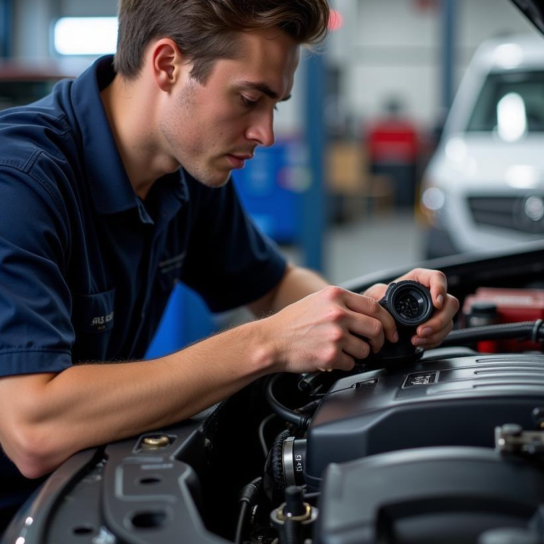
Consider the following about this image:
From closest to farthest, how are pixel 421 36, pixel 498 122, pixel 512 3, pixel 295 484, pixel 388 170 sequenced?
pixel 295 484 < pixel 512 3 < pixel 498 122 < pixel 388 170 < pixel 421 36

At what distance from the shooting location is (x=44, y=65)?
6.98 metres

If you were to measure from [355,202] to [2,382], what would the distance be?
10.1 m

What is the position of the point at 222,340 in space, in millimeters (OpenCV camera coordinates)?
(-65, 90, 1130)

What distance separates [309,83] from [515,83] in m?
1.11

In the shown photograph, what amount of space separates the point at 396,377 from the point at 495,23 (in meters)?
15.3

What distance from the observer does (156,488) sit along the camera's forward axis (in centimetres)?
88

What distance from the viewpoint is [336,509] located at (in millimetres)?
745

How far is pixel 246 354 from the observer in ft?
3.67

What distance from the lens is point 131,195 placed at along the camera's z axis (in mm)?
1447

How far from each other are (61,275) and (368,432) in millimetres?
510

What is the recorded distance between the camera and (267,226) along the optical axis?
282 inches

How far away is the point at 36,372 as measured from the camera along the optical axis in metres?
1.08

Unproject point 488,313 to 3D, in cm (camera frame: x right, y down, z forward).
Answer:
(40, 8, 155)

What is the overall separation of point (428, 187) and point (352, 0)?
10.6 metres

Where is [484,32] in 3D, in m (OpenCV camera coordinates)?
(3.85, -4.35, 15.22)

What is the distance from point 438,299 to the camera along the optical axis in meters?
1.23

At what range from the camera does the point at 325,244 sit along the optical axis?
501cm

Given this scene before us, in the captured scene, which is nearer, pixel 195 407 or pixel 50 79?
pixel 195 407

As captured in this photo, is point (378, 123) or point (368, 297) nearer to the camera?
point (368, 297)

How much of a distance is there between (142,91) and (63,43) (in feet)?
42.4

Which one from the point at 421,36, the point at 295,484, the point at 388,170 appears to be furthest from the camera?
the point at 421,36

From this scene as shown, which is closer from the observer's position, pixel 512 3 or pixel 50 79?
pixel 512 3
